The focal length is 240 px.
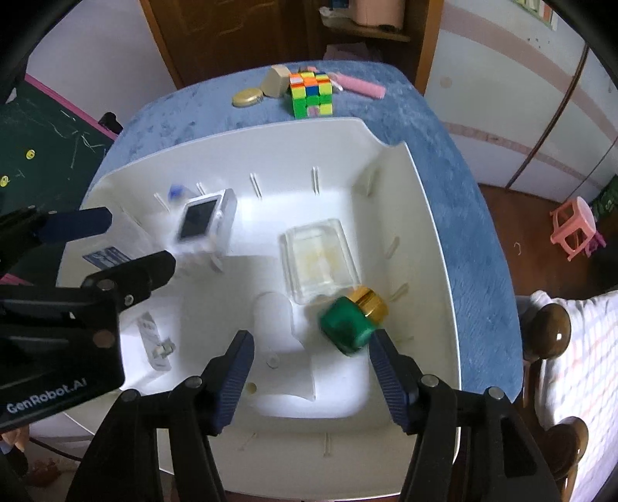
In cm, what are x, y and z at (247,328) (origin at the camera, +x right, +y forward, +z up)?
(-5.2, 18.4, -4.5)

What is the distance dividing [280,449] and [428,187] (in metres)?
0.27

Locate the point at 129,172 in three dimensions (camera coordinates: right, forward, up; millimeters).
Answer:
(-179, 165, 97)

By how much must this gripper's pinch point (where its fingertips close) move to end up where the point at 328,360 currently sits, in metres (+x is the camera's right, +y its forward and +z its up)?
(0.011, 0.042, -0.029)

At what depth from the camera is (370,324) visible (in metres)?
0.15

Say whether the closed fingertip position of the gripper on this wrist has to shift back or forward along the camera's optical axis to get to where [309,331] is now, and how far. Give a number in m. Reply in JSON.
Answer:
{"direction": "forward", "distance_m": 0.050}

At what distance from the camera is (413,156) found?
9.38 inches

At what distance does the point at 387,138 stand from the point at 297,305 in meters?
0.23

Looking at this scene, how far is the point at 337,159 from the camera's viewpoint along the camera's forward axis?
0.606 feet

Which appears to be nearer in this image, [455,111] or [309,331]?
[309,331]

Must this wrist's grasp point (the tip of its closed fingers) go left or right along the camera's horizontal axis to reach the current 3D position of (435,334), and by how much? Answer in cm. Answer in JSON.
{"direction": "right", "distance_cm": 6.4}

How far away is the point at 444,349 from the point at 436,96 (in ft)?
2.95

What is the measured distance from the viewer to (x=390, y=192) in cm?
17.1

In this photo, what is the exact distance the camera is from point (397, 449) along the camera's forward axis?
0.377 ft

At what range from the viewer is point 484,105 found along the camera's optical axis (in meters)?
0.56

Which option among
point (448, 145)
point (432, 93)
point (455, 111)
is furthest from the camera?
point (455, 111)

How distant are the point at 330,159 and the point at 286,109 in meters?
0.18

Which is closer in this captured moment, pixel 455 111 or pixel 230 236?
pixel 230 236

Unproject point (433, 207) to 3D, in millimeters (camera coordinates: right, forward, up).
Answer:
(121, 212, 65)

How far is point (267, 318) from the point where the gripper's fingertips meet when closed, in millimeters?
55

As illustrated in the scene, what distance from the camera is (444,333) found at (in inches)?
3.99

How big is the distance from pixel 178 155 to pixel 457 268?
26.6cm

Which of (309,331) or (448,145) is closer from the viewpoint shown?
(309,331)

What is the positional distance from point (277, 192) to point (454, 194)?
0.619 feet

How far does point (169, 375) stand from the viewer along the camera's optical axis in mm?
172

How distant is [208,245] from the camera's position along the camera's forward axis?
0.18 meters

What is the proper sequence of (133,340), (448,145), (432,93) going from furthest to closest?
(432,93)
(448,145)
(133,340)
